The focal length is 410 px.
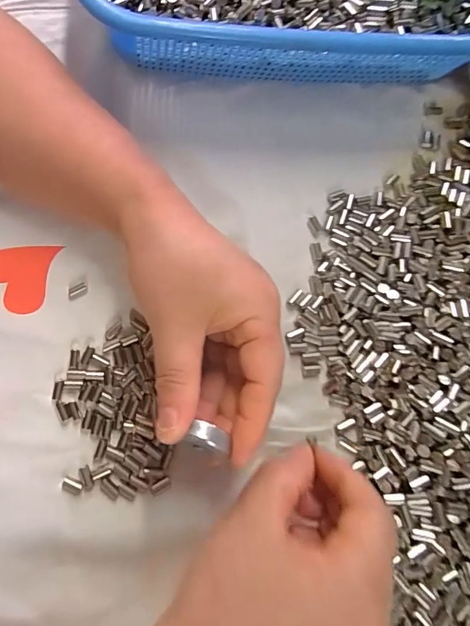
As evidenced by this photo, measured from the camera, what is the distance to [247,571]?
19.6 centimetres

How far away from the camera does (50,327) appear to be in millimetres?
241

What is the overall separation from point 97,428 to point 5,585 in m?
0.09

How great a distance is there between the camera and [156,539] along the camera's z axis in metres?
0.25

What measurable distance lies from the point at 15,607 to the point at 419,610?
211 mm

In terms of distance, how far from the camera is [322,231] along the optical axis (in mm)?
277

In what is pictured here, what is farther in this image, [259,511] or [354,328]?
[354,328]

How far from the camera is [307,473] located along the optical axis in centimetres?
23.2

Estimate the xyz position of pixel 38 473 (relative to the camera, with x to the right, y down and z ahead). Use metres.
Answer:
(-0.113, 0.086, 0.243)

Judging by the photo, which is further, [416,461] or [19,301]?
[416,461]

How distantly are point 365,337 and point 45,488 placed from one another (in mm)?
204

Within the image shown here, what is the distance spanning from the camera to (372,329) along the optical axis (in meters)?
0.28

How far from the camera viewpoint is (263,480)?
22.3 cm

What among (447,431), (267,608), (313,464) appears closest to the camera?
(267,608)

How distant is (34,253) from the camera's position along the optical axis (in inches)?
9.42

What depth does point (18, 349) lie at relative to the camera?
23.8cm

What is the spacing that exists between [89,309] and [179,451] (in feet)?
0.33

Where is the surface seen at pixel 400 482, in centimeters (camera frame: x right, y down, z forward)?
(8.5, 8.5, 27.8)

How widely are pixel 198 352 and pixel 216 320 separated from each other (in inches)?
0.66

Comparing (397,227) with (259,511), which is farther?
(397,227)

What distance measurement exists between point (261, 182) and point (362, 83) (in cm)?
10.2

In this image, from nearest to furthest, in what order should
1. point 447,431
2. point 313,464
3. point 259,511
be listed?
1. point 259,511
2. point 313,464
3. point 447,431

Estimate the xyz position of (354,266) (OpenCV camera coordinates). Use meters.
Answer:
(0.072, -0.035, 0.279)
